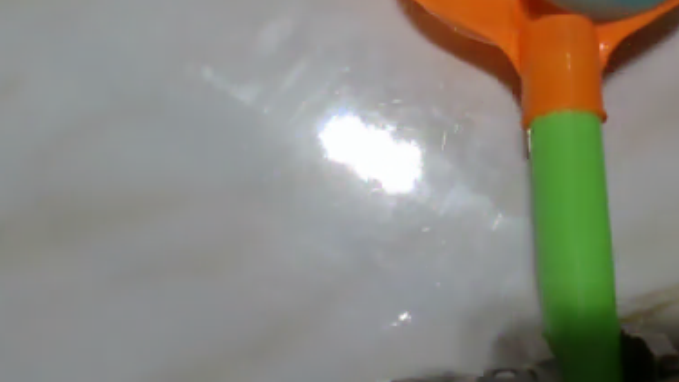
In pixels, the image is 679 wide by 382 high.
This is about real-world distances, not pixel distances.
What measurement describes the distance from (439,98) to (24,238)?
135 millimetres

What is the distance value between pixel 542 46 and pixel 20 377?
0.604 feet

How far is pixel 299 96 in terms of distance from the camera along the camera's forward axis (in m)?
0.260

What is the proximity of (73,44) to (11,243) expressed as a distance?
6.5 centimetres

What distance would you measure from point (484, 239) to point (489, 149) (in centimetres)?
2.8

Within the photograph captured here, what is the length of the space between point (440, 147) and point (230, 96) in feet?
0.223

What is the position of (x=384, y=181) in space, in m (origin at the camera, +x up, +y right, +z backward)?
(0.003, 0.014, -0.255)

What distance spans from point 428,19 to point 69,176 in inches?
4.80

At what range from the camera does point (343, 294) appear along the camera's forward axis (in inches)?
9.98

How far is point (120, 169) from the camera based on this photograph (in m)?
0.266

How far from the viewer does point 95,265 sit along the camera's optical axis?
0.866 feet

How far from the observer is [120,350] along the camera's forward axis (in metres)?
0.261

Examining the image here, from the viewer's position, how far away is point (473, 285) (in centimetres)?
24.9

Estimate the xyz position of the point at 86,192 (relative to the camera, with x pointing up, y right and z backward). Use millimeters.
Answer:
(0, -78, -266)

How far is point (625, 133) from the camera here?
0.247 metres

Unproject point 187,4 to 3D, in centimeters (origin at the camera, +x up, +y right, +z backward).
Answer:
(5.9, -4.8, -26.7)

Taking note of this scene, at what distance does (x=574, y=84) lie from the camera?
20.1 centimetres

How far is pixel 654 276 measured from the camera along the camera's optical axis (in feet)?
0.795
